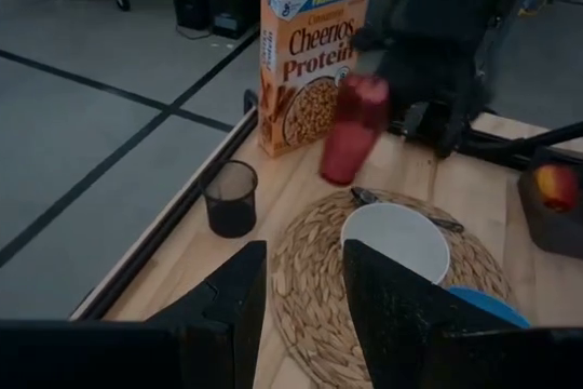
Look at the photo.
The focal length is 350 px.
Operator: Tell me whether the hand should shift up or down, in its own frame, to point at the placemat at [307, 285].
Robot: Down
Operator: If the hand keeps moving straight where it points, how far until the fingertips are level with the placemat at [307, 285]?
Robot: Approximately 35.1 centimetres
